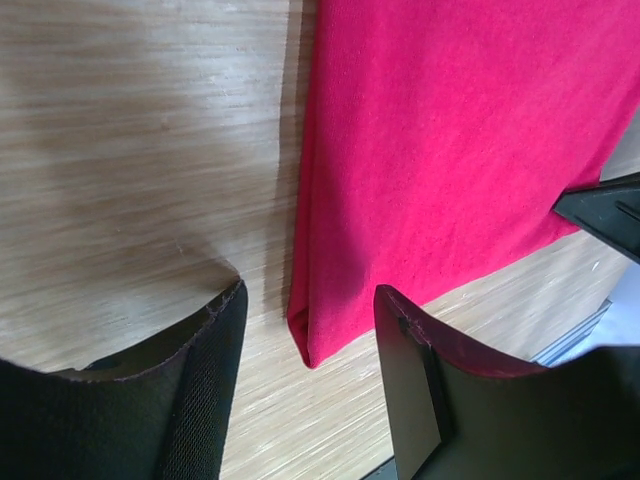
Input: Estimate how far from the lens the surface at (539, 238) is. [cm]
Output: 26.0 centimeters.
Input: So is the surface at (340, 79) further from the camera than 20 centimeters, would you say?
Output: No.
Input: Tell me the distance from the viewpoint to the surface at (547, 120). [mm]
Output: 196 millimeters.
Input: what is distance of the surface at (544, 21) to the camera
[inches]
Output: 6.1 inches.
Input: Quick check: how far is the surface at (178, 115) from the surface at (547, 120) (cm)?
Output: 18.0 centimeters.
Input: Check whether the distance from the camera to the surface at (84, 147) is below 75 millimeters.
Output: No.
